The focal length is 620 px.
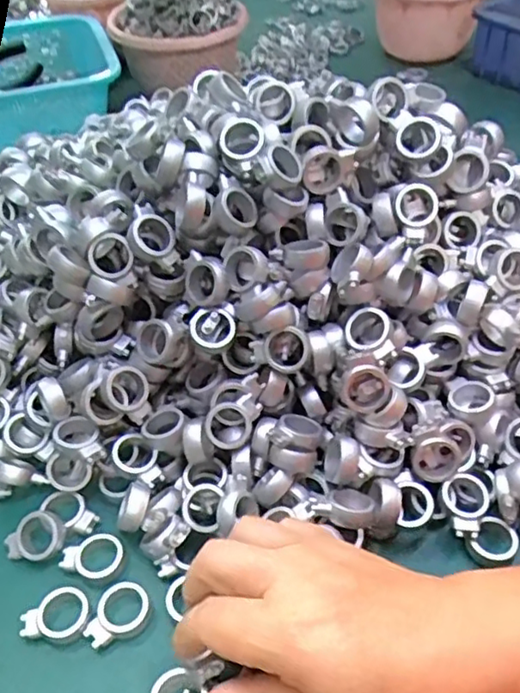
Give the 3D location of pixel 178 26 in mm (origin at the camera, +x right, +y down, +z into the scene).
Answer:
(-87, -342, 675)

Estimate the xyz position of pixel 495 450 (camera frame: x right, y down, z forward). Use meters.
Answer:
(0.135, 0.060, 0.350)

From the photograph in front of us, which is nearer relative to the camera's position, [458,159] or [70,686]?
[70,686]

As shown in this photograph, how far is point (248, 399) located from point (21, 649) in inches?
6.73

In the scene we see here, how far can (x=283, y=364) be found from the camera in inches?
13.89

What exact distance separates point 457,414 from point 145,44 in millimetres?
541

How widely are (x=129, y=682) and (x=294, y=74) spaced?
708 millimetres

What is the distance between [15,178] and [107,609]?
0.910 feet

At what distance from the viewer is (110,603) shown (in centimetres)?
31.4

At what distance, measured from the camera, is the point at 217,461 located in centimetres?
35.8

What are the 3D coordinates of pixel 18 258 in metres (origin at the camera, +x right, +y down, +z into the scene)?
(-0.144, -0.052, 0.372)

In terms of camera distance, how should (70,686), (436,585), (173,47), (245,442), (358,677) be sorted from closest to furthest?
1. (358,677)
2. (436,585)
3. (70,686)
4. (245,442)
5. (173,47)

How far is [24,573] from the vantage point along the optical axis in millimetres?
331

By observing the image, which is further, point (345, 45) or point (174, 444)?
point (345, 45)

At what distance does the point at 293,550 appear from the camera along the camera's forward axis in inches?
10.30

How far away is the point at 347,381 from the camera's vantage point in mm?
331

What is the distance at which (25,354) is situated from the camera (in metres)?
0.381

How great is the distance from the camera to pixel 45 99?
0.684 metres

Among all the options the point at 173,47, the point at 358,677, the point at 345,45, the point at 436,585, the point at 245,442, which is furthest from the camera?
the point at 345,45

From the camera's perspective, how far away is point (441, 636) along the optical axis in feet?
0.762

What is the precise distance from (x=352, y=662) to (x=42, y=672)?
0.535 feet

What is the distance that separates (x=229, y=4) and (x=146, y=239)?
447 millimetres

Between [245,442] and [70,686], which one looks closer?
[70,686]
